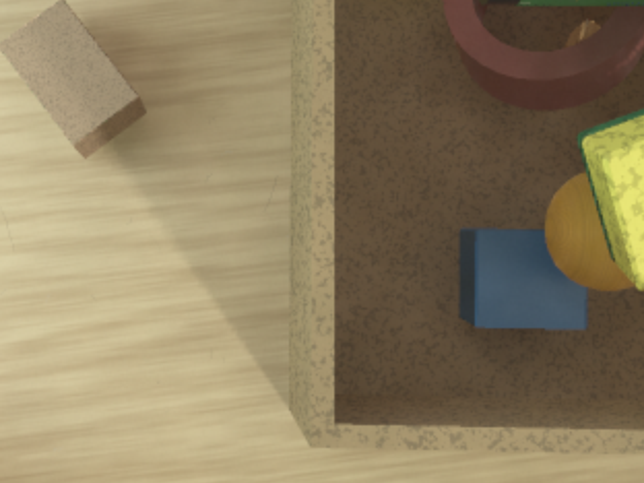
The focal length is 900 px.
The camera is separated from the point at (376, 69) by 54.1 cm.
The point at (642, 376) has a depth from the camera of 53.7 cm.
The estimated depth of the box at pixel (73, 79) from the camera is 48.8 cm.
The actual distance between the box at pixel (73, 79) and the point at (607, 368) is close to 34.2 cm.
